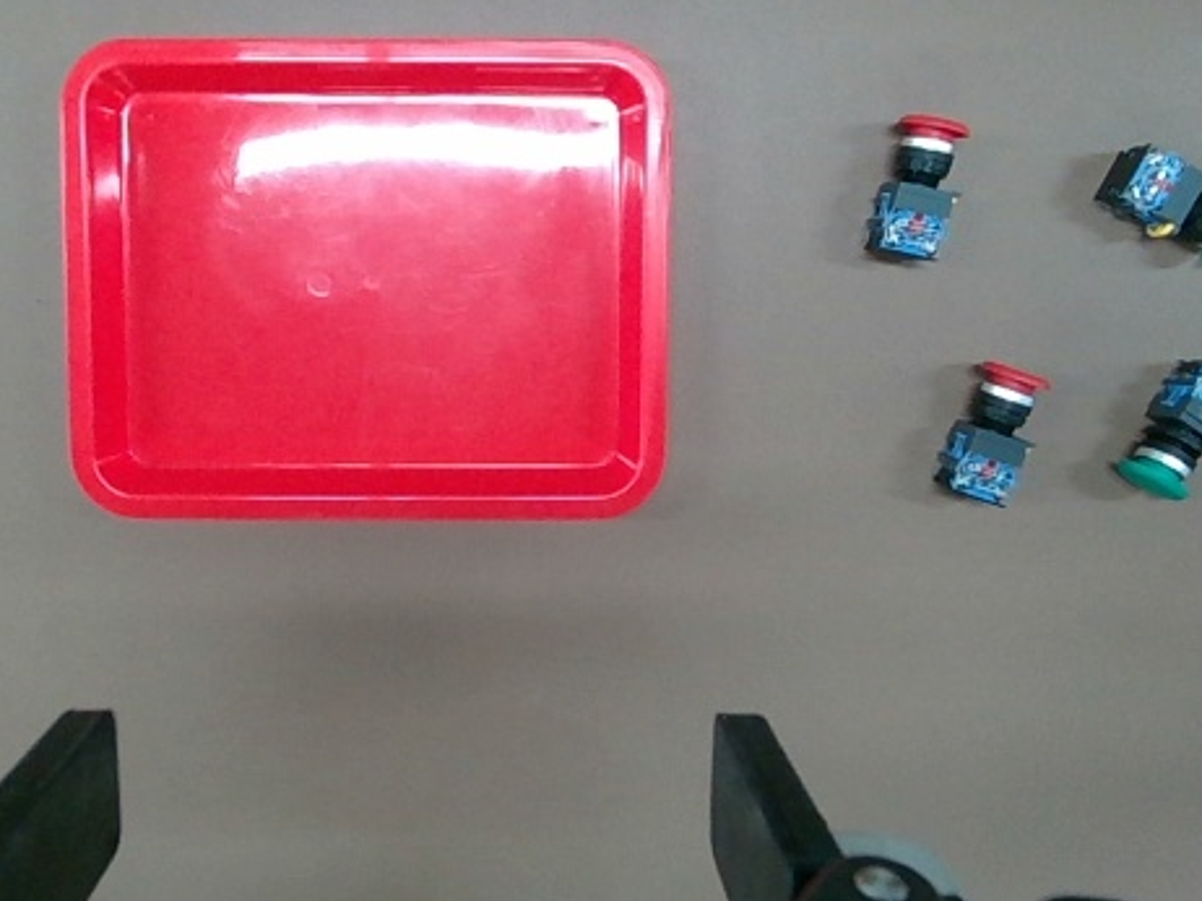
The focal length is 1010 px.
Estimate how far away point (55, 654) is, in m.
0.596
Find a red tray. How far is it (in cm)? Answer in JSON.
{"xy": [365, 277], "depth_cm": 57.9}
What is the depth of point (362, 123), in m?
0.572
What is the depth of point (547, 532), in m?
0.594
